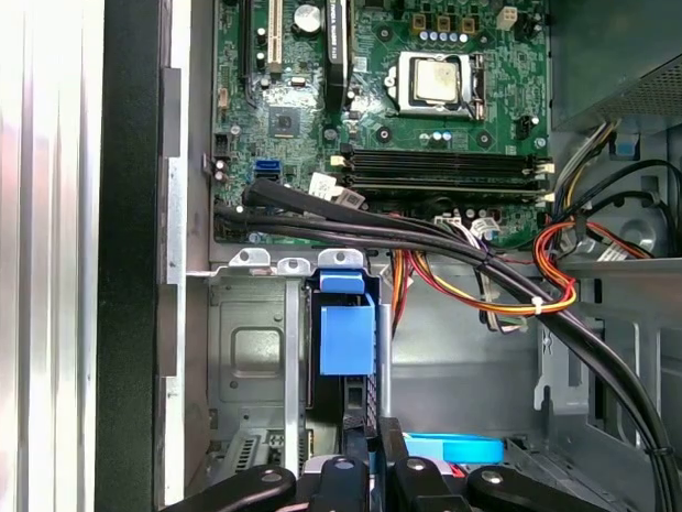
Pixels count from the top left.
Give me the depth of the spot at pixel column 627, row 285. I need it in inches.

9.6 in.

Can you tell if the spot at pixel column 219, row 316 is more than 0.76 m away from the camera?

No.

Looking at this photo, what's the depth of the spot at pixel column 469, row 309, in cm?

33.2 cm.

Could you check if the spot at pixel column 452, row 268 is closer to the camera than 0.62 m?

Yes.

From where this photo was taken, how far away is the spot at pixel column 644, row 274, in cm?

23.1 cm.

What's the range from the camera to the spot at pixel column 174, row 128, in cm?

15.3 cm.

